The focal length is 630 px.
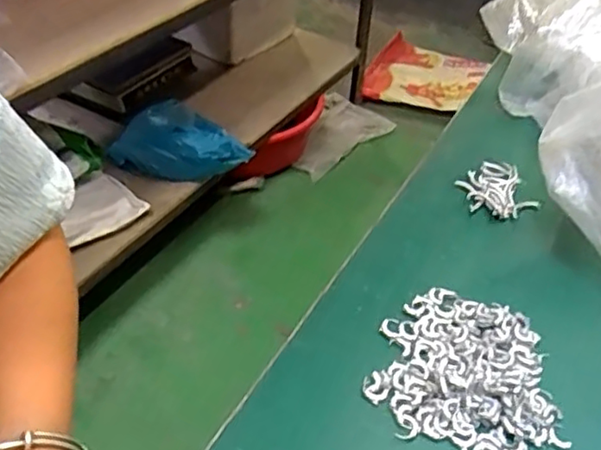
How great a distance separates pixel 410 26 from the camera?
7.834 feet

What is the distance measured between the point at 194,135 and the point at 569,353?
1.00 metres

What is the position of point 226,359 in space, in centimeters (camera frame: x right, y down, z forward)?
(-14.8, 27.0, 125.4)

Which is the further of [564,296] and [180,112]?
[180,112]

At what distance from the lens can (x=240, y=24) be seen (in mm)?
1572

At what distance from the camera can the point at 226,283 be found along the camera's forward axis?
1391 millimetres

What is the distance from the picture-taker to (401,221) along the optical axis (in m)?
0.49

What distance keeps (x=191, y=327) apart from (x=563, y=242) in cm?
93.9

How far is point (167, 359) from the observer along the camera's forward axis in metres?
1.24

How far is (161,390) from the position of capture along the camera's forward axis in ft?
3.91

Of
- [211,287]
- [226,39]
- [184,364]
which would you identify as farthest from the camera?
[226,39]

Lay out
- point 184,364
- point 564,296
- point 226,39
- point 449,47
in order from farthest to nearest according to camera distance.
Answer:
point 449,47, point 226,39, point 184,364, point 564,296

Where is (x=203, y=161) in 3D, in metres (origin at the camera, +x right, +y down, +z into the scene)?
(-0.196, -0.128, 1.264)

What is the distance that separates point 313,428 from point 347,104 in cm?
165.2

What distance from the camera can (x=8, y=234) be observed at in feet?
1.04

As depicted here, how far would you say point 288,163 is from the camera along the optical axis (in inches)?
66.53

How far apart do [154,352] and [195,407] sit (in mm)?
142

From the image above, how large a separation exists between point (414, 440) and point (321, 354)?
0.242 ft

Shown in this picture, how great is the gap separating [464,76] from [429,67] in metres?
0.16

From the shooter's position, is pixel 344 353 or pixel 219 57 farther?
pixel 219 57

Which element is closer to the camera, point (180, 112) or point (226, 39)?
point (180, 112)

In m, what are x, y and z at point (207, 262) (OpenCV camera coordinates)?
(-0.209, 0.085, 1.415)

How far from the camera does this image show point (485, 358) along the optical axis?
38.4 cm
